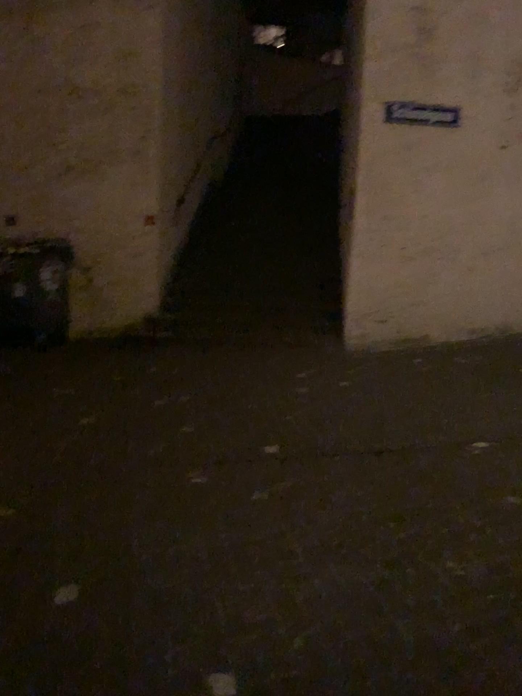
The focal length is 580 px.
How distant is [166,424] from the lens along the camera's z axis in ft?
15.3

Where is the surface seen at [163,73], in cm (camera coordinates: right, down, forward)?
(-38, -106, 229)

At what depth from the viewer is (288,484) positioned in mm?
3549

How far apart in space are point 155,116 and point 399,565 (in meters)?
2.18

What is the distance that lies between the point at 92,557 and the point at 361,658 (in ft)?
4.31

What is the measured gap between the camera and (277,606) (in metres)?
2.30

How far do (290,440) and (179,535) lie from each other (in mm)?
1593

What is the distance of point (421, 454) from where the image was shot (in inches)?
157

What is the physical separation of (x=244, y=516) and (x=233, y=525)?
107mm

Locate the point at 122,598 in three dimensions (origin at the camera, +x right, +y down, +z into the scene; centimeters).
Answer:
(-56, 105, 235)

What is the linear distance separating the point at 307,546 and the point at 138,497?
3.61ft

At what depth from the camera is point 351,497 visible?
3.33 metres

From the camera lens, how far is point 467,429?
4414 mm

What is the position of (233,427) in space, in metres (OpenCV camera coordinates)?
(-0.21, 0.69, 4.61)

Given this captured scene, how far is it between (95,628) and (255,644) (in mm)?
607

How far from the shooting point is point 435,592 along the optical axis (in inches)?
94.6

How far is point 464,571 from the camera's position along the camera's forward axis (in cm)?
256

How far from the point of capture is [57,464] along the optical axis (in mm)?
3861
